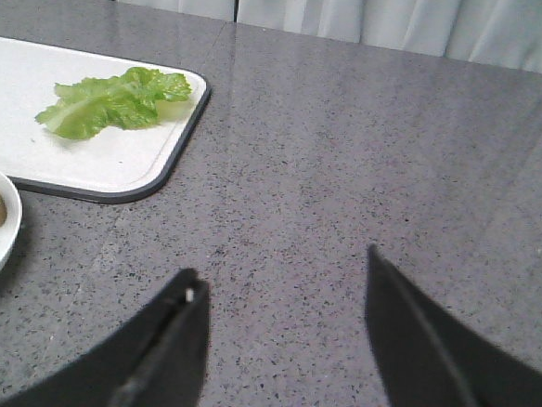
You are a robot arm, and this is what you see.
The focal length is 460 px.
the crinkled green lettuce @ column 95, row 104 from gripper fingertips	0.38 metres
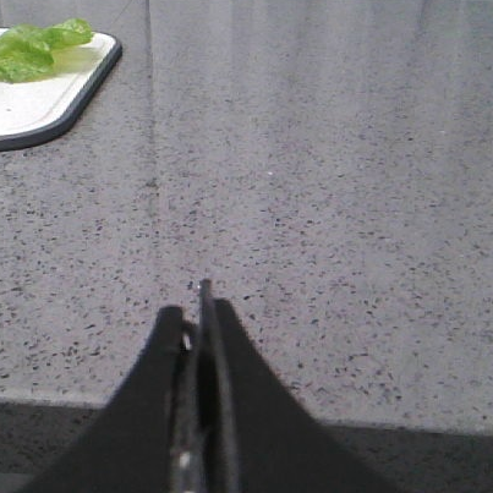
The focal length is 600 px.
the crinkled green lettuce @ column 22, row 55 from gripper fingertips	0.38 metres
